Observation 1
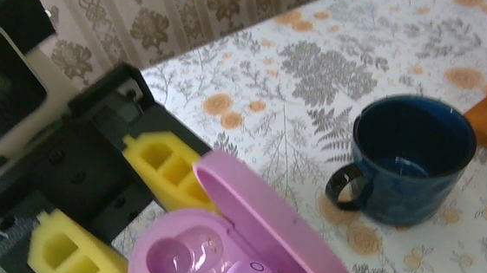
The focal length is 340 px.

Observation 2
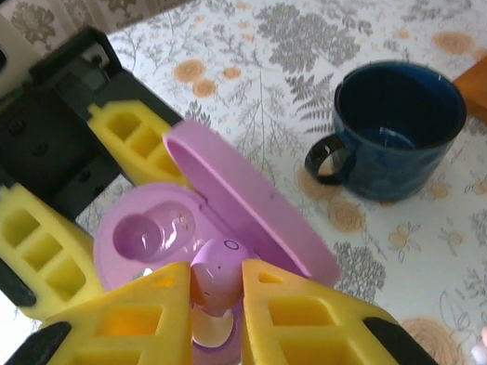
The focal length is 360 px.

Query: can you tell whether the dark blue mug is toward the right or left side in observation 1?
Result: right
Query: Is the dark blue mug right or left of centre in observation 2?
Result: right
